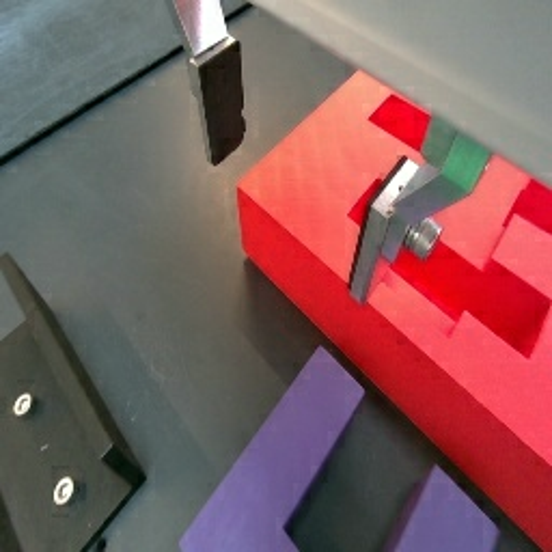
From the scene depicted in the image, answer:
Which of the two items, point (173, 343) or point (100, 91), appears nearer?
point (173, 343)

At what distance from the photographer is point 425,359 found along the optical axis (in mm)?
159

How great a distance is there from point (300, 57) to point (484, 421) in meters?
0.333

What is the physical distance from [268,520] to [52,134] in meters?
0.331

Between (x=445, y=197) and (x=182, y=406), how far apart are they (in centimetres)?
16.7

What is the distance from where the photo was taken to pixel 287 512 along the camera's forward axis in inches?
5.90

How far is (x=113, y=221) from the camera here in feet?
0.892

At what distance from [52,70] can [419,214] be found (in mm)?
360

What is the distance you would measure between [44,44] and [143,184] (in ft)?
0.500

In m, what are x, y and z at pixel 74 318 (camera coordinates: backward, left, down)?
(-0.232, 0.136, 0.022)

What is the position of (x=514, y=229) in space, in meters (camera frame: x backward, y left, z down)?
(-0.190, -0.140, -0.020)

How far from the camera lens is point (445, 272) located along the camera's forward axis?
0.685 ft

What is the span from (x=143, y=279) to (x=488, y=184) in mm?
243

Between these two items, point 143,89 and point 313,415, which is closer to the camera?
point 313,415

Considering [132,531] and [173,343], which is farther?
[173,343]

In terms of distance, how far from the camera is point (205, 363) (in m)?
0.215

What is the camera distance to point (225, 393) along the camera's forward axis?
206 mm

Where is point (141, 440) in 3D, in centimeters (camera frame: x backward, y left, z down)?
(-19.4, 7.5, 7.2)

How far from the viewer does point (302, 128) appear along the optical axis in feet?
0.771

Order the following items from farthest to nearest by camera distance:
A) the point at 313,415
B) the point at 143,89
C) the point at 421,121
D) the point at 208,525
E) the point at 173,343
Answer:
1. the point at 143,89
2. the point at 421,121
3. the point at 173,343
4. the point at 313,415
5. the point at 208,525

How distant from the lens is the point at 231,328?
0.226 m

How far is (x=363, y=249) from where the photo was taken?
126 mm

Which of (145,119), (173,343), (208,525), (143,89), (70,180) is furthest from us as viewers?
(143,89)
